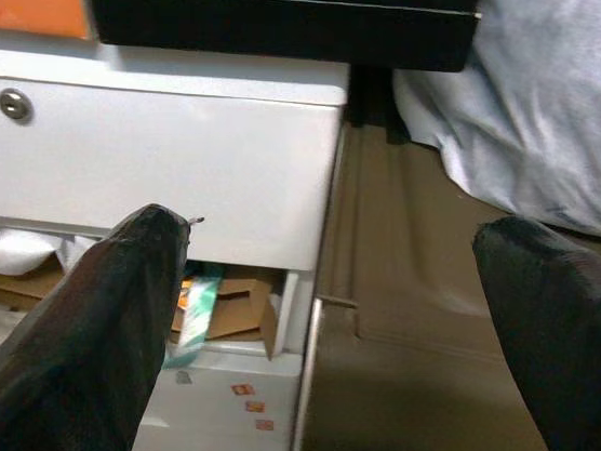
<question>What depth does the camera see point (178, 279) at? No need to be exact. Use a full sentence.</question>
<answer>Along the camera's viewing axis, point (178, 279) is 4 in out.</answer>
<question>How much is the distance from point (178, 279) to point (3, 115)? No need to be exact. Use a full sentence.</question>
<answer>A straight line from point (178, 279) to point (3, 115) would be 11 in long.</answer>
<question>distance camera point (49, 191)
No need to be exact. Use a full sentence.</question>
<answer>From the viewpoint of this photo, point (49, 191) is 13 in away.</answer>
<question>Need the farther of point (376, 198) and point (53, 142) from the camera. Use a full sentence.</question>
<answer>Comparing point (376, 198) with point (53, 142), the object at greater depth is point (53, 142).</answer>
